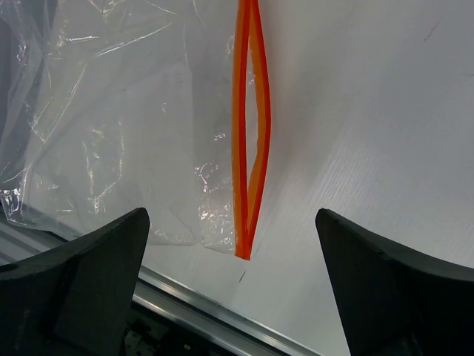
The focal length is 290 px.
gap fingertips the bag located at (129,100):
20.5 cm.
